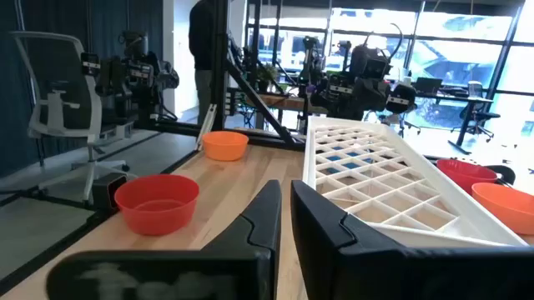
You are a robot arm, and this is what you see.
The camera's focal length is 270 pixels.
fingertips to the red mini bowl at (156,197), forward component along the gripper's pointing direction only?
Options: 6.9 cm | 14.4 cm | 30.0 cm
30.0 cm
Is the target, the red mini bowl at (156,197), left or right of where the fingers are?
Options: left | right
left
